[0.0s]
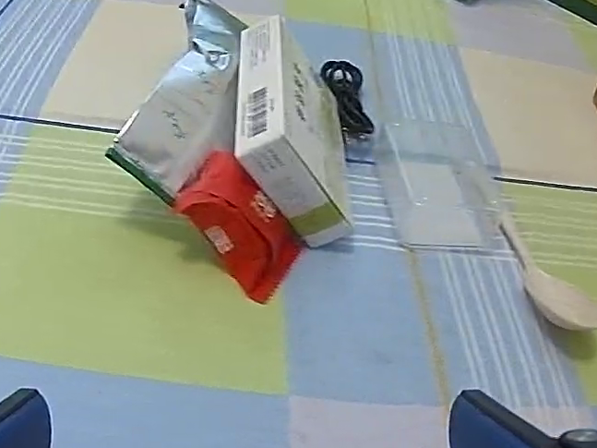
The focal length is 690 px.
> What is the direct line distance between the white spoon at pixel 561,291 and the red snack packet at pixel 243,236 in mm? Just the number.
171
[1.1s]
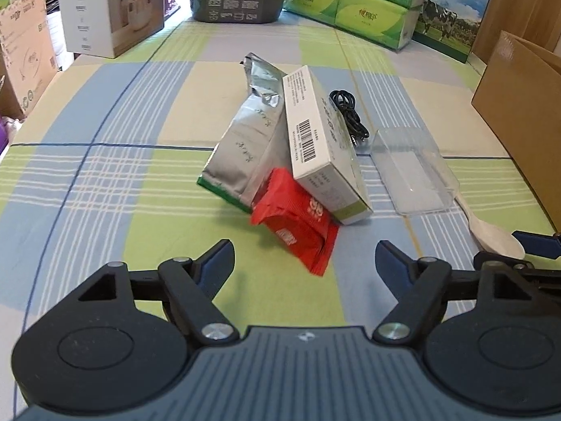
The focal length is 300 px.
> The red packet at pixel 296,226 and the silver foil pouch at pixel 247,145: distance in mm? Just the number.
64
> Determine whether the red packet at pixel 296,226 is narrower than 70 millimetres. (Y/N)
Y
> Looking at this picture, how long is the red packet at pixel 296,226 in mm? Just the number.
65
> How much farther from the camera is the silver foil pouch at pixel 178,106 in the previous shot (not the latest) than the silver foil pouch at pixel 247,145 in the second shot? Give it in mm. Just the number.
136
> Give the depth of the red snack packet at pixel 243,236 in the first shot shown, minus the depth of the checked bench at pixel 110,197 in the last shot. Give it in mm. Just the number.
110
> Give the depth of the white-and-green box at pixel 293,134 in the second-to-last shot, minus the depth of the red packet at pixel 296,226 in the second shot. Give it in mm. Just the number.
131
